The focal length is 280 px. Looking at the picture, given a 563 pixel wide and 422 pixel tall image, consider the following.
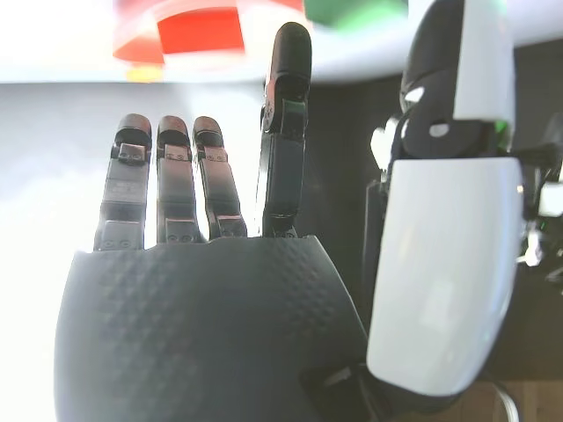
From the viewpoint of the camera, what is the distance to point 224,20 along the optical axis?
0.714ft

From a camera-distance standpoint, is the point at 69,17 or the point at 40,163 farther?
the point at 40,163

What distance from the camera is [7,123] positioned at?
312 millimetres

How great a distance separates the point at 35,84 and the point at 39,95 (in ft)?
0.042

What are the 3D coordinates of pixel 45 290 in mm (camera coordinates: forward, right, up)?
(351, -311, -84)

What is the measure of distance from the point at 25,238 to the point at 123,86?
0.243 metres

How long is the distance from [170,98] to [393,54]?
37.4cm

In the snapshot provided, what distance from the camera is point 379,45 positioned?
0.393 m

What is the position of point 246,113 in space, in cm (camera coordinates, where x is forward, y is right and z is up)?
(53.1, -6.8, 21.4)

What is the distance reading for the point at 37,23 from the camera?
18.6 cm

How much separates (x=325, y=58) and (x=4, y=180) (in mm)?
464

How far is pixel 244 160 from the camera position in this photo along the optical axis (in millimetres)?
538

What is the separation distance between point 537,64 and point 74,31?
2.583 ft

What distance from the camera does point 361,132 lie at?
0.748 m

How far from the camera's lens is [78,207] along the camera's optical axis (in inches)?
14.50

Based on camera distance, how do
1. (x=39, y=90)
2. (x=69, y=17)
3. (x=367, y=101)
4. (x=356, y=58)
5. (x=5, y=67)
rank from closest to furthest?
1. (x=69, y=17)
2. (x=5, y=67)
3. (x=39, y=90)
4. (x=356, y=58)
5. (x=367, y=101)

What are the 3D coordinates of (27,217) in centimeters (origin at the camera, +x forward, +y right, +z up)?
(33.4, -31.9, 1.1)

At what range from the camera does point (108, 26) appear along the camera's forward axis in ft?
0.684

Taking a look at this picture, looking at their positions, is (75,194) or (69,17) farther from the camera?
(75,194)

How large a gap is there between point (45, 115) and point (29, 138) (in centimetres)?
3.5

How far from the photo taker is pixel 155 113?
423mm

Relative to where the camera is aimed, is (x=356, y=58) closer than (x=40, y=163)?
No

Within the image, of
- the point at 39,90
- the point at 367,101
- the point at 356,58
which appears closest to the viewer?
the point at 39,90
